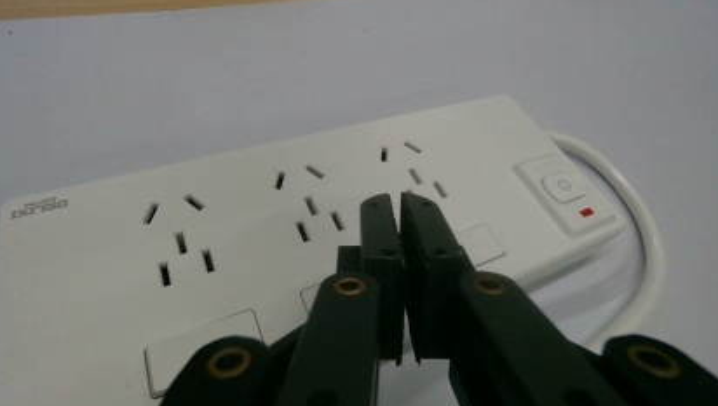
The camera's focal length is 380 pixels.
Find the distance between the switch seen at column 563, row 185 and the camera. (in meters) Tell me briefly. Somewhere near 0.159 metres.
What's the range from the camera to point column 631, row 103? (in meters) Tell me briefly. About 0.252 metres from the camera.
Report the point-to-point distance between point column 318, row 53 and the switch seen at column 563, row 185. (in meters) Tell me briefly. The distance is about 0.157 metres.
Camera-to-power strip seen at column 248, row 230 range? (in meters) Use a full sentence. The camera is 0.125 metres from the power strip seen at column 248, row 230.
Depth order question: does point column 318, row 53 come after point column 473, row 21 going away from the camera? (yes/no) no
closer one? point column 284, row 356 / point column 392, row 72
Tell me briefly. The nearer one is point column 284, row 356.
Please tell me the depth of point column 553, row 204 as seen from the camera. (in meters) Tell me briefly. 0.152 metres.
